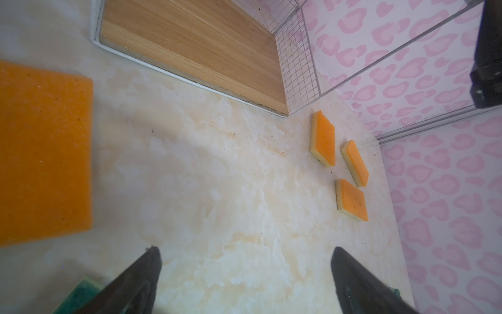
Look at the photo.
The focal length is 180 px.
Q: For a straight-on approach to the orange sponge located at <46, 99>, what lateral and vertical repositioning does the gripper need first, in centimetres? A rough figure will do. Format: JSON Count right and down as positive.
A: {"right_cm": -14, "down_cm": -7}
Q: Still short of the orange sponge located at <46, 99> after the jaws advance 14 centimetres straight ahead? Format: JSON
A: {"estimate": false}
